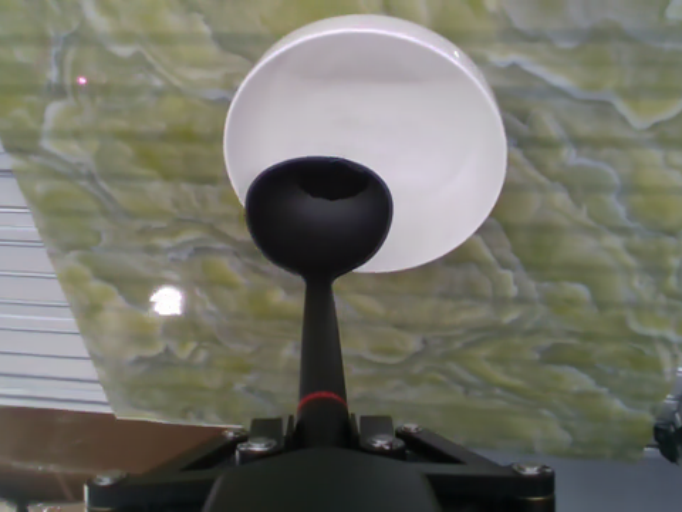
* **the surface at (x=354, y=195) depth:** 12.4 in.
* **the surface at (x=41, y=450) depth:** 44.5 in.
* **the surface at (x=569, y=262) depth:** 21.5 in.
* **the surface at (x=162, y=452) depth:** 43.7 in.
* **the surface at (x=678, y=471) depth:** 27.0 in.
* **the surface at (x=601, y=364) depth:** 24.3 in.
